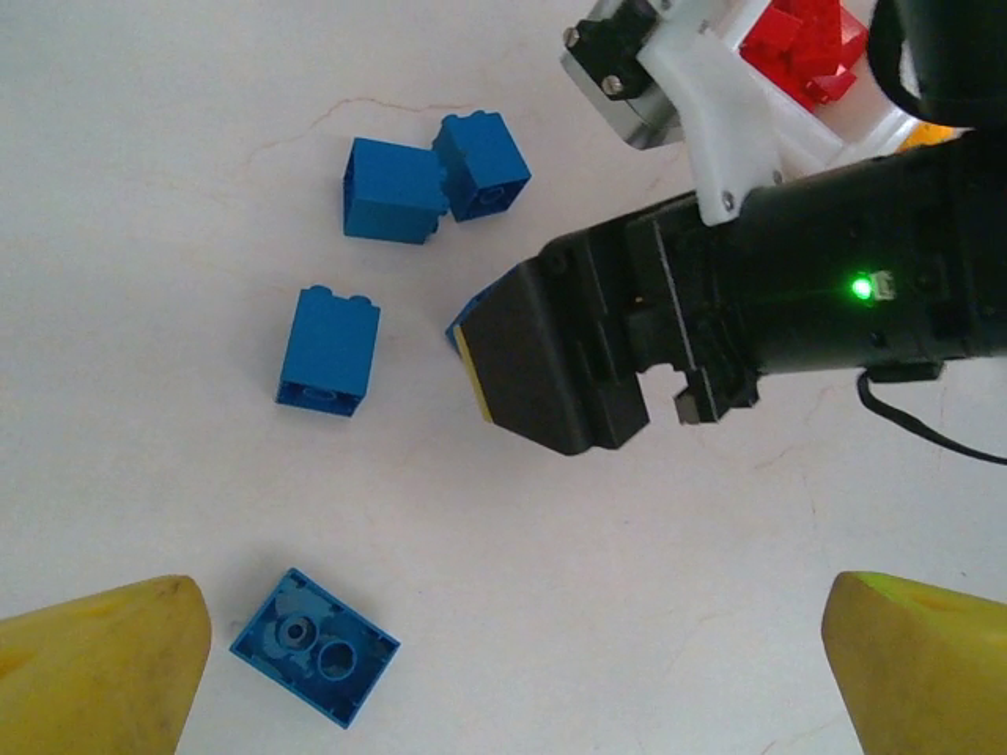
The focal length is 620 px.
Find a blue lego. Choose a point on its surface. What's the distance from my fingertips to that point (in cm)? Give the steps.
Where the fingertips would meet: pixel (514, 606), depth: about 9.4 cm
Blue lego: pixel (306, 640), depth: about 21.0 cm
Forward = object depth - fingertip depth = 21.0 - 9.4 = 11.6 cm
Right of the fingertips: about -6.9 cm
Down from the fingertips: about 5.5 cm
Total distance = sqrt(forward^2 + right^2 + down^2) = sqrt(11.6^2 + (-6.9)^2 + 5.5^2) = 14.6 cm
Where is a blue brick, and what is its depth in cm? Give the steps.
Pixel: (477, 150)
Edge pixels: (469, 116), (496, 213)
Size in the image = sqrt((496 - 469)^2 + (213 - 116)^2) = 101 px
Physical size: about 4.8 cm
Distance from the camera = focal length * physical size / size in the image = 620 * 4.8 / 101 = 29.5 cm
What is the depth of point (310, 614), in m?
0.21
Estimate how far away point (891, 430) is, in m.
0.39
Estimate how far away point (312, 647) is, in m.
0.21
